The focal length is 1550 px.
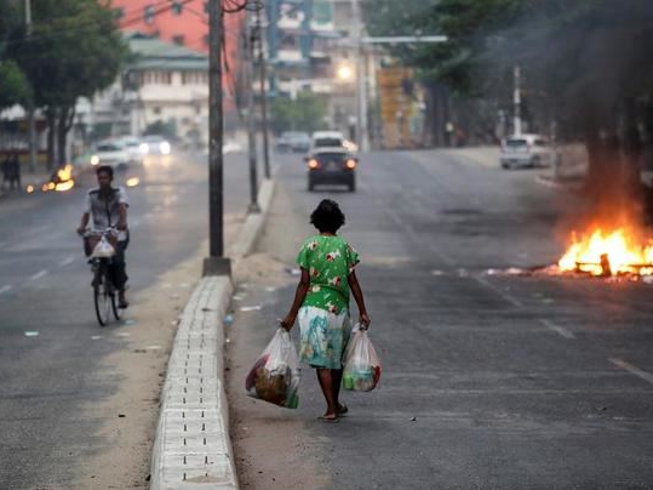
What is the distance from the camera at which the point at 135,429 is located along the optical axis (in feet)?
36.7

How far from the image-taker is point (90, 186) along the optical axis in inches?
2698

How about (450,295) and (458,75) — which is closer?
(450,295)

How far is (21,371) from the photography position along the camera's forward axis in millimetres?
14447

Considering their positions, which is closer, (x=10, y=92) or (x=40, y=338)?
(x=40, y=338)

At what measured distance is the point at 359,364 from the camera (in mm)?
11264

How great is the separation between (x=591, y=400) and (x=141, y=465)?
4.23 m

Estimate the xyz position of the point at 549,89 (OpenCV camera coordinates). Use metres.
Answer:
(6.14, -4.29, 42.48)

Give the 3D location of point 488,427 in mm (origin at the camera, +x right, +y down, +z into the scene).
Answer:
(1178, 1323, 11201)

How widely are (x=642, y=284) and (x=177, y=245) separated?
542 inches

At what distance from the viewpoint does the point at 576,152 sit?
7852 cm

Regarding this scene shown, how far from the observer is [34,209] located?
171 feet

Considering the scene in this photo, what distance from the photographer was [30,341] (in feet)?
55.7

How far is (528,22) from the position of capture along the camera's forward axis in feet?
132

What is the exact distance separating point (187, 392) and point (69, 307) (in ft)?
32.7

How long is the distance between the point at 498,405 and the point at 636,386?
1654mm

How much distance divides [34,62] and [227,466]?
64582 millimetres

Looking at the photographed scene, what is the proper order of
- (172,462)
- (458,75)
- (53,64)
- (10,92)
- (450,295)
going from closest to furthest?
(172,462)
(450,295)
(458,75)
(10,92)
(53,64)

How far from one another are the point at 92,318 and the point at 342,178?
41.1m

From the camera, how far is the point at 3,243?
37287 mm

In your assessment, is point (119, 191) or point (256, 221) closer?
point (119, 191)

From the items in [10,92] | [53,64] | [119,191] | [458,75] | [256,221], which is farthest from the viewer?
[53,64]

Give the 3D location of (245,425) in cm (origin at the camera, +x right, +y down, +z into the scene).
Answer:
(-60, 134, 1151)
